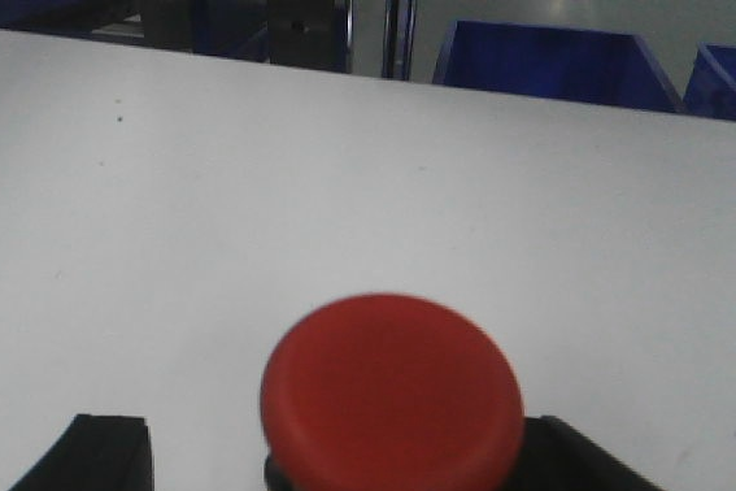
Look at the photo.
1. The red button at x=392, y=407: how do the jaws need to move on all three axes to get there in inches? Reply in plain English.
You'd move 0.4 inches right, 1.1 inches up and 1.2 inches back.
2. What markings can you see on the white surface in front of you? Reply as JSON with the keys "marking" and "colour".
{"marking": "a few small specks", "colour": "dark"}
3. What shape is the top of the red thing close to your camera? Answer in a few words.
Round, like a disc
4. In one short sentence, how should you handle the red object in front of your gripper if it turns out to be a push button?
Press down gently on the middle of its top with closed fingers, and stop once it gives.
